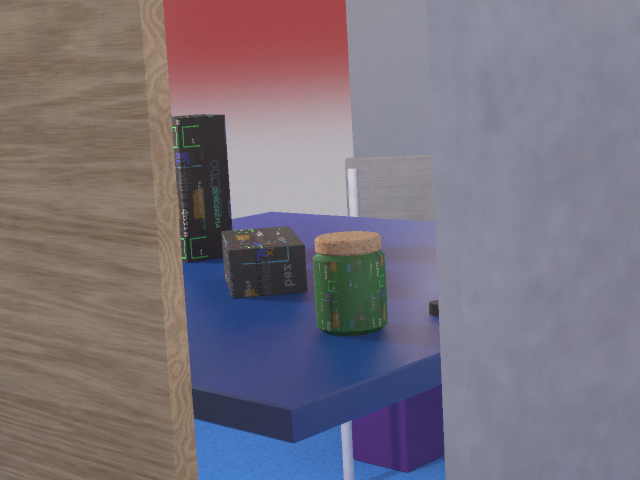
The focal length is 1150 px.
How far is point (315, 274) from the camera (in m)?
1.138
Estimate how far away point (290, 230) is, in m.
1.472
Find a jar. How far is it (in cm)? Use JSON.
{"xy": [350, 283], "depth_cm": 111.5}
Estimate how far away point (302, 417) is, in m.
0.913
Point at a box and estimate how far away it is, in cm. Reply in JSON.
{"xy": [202, 184], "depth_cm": 161.3}
